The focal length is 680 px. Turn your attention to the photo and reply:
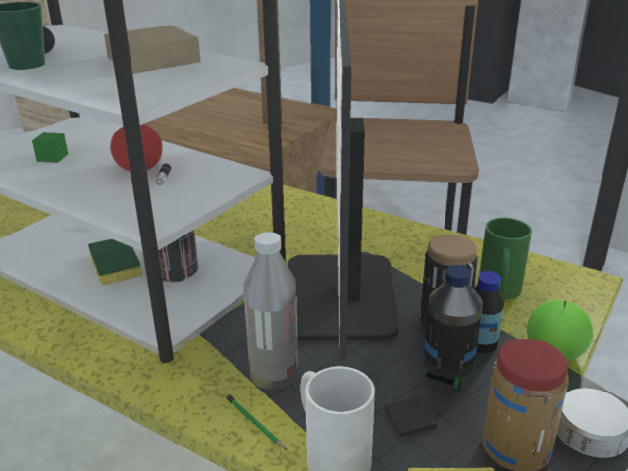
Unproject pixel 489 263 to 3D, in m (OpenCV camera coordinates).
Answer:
(0.265, 0.042, 1.025)

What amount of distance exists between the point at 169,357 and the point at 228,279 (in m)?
0.195

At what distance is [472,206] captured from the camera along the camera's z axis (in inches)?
104.56

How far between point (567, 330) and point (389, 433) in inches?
10.63

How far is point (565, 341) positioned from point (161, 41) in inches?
26.16

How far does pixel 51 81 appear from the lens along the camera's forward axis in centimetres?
87.9

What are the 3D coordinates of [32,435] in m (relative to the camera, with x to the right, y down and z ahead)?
(-0.675, 0.480, 1.640)

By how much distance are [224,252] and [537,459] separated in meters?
0.610

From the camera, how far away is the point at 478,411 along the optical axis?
32.86 inches

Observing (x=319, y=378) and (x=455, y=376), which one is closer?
(x=319, y=378)

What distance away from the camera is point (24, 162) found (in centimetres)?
107.2

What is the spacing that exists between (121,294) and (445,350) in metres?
0.500

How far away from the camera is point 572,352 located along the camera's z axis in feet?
2.871

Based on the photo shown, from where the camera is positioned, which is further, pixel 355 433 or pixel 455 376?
pixel 455 376

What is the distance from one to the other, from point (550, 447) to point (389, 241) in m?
0.523

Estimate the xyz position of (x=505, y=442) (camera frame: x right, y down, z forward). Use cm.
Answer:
(20.8, 22.4, 73.5)

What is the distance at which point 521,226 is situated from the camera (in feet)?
3.400

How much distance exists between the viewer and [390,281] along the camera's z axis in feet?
3.514

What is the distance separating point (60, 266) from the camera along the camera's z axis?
3.663 feet

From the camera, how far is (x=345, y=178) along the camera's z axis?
0.657m
